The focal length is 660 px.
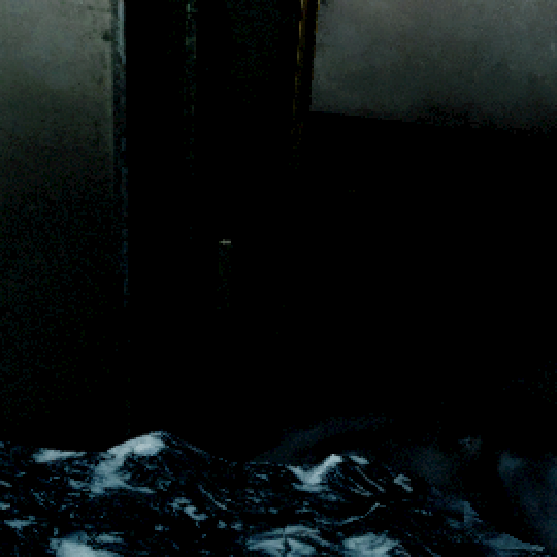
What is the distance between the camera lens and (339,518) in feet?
4.65

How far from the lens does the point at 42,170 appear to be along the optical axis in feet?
5.64

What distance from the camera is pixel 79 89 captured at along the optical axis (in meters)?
1.64

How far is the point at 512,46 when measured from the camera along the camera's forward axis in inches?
60.9

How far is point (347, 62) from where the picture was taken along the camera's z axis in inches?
62.3

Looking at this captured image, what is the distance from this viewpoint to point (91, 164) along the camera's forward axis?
171cm

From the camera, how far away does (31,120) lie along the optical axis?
167 cm

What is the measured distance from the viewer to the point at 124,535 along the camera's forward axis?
1.19 m
